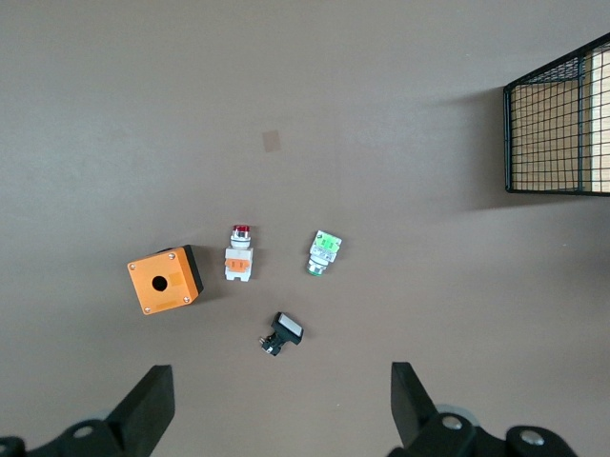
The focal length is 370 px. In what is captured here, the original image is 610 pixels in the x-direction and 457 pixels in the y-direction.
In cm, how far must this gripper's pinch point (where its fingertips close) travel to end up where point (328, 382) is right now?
46.9

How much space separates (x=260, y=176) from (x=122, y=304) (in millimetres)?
296

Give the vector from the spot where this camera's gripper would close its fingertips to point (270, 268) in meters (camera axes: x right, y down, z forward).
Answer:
(-0.048, -0.006, 0.406)

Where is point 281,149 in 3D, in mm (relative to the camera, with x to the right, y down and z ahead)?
(-39, -123, 547)

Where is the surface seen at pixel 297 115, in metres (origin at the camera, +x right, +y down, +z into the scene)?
(-0.015, -0.172, 0.541)

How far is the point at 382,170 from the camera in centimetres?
55.2

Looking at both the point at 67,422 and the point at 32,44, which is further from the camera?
the point at 67,422

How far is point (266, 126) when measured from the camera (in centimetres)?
54.2

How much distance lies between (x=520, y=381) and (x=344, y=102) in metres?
0.527

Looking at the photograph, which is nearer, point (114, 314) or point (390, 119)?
point (390, 119)

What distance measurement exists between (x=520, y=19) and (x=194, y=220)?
1.828ft

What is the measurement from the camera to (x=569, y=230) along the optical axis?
0.565m

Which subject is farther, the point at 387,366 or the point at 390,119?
the point at 387,366

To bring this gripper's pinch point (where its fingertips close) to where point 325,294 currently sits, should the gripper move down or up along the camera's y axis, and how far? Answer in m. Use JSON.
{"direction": "down", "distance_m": 0.034}

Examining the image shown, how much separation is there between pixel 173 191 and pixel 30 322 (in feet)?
1.027

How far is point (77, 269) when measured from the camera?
56.9 cm

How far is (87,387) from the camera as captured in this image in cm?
59.4

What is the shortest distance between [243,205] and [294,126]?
14.0 centimetres

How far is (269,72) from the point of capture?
0.532 meters

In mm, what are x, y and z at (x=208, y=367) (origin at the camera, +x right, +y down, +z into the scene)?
(-160, 216, 591)

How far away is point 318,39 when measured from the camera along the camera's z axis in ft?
1.727

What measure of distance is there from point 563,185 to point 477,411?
38.2 cm

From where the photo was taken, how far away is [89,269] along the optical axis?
1.867 ft

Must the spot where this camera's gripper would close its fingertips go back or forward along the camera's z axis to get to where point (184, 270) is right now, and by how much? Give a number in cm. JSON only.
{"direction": "forward", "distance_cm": 35.0}

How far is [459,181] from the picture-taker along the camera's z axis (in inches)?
21.82
